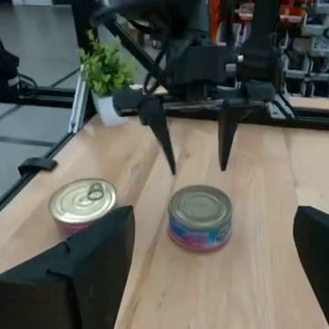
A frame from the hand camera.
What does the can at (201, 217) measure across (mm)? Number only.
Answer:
76
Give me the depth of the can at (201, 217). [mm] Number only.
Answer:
348
